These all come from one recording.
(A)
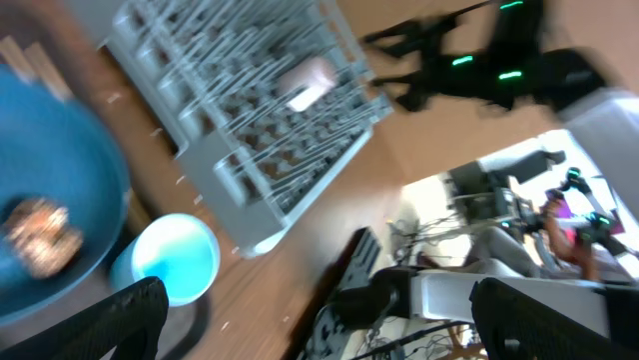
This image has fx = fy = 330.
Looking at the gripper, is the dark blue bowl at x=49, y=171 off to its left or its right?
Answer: left
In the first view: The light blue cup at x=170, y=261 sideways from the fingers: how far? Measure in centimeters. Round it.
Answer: 16 left
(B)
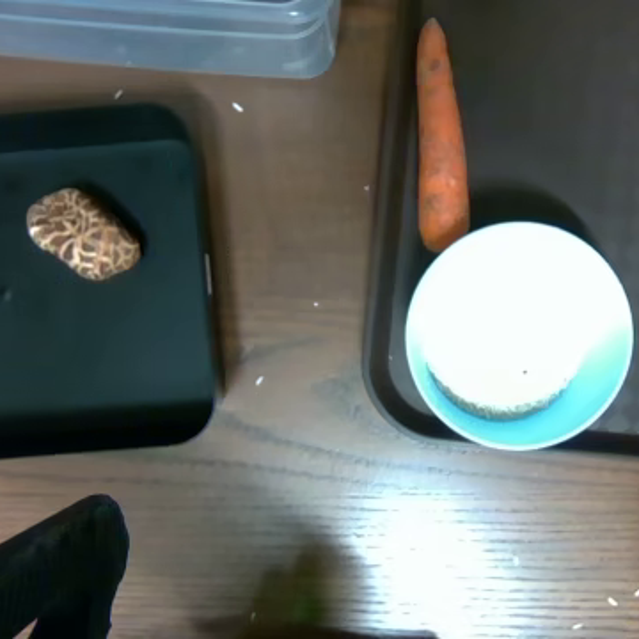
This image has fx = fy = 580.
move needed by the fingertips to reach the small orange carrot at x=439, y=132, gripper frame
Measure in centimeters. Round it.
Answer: 2 right, 2 up, 27 forward
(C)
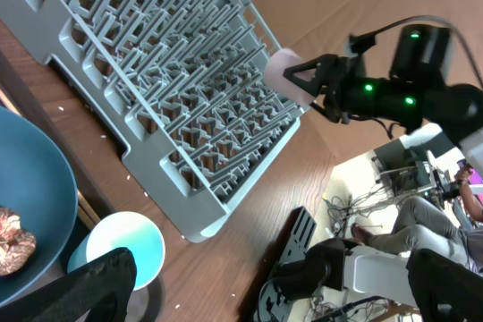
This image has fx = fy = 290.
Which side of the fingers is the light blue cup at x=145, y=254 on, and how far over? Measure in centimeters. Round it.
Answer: 14 left
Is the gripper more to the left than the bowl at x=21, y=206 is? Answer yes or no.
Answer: no
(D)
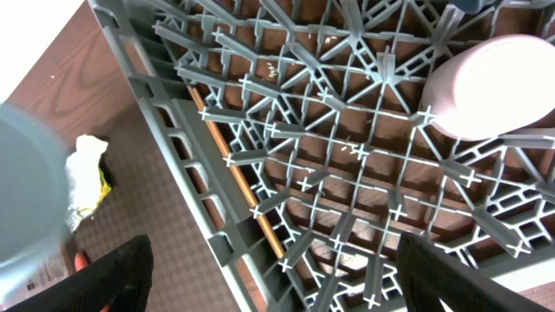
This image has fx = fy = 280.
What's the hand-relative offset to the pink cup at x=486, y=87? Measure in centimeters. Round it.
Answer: 13 right, 4 up, 11 forward
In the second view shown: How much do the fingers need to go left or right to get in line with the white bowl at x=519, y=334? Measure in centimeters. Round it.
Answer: 7 right
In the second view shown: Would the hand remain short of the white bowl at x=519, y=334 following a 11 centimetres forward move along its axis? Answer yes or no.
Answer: yes
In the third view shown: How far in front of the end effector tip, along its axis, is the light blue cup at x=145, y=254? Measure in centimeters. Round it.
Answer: 17
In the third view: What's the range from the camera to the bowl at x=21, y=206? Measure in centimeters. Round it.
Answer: 30
